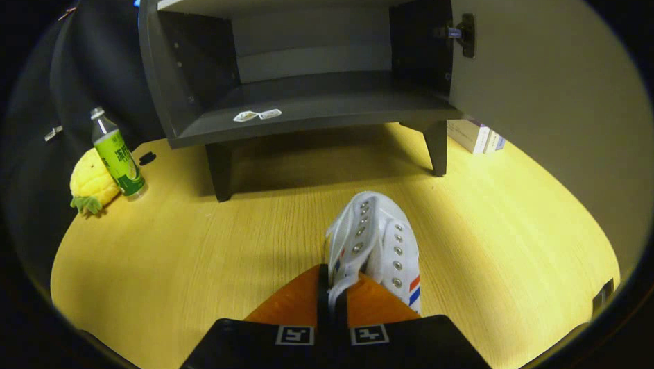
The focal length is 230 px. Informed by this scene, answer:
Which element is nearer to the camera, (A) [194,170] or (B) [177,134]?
(B) [177,134]

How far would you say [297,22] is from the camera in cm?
35.2

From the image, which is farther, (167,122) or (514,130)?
(167,122)

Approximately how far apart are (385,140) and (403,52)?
0.204 meters

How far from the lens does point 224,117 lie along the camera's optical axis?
24.0 cm

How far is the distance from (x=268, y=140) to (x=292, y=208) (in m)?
0.212

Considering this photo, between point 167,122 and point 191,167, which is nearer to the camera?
point 167,122

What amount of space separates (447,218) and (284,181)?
0.231 meters

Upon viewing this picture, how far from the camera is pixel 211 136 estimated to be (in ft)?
0.686

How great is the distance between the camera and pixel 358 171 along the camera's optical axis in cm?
33.3

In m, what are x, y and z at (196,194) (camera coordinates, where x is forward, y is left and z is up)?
(0.315, 0.204, -0.021)

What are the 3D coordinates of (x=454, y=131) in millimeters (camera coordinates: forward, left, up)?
(395, -257, 119)

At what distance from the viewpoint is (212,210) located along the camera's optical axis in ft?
0.940

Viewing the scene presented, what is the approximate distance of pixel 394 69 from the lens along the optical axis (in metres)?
0.406

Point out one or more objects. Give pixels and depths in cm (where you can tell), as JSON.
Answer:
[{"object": "small white tag", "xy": [257, 116], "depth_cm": 22.8}, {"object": "wooden floor", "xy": [216, 260], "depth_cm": 22.5}, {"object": "small white box", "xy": [475, 136], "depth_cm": 34.0}, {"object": "white lace-up shoe", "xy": [378, 239]}, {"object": "dark shoe cabinet", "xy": [299, 114], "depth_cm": 22.1}, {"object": "green-labelled bottle", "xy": [118, 158]}]

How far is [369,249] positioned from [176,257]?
24.0cm

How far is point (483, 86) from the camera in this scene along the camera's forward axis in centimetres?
15.7

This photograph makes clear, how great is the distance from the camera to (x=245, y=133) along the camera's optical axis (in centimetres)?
21.1
